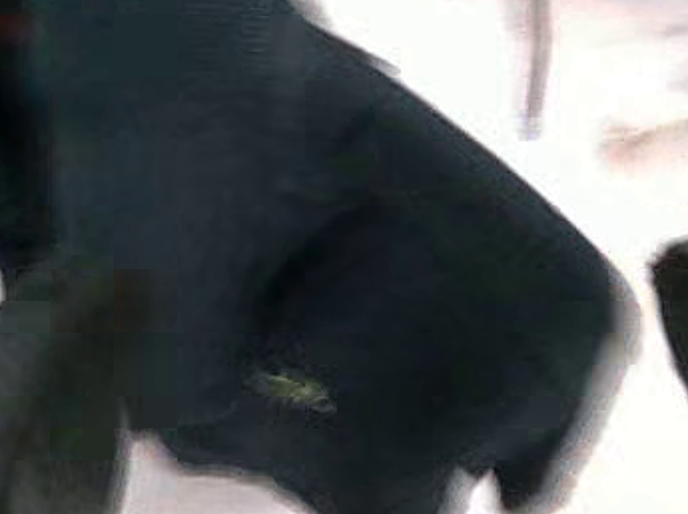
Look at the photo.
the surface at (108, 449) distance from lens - 80 millimeters
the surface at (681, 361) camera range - 100 millimeters
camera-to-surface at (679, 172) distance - 1054 millimeters
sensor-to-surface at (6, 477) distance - 62 millimeters
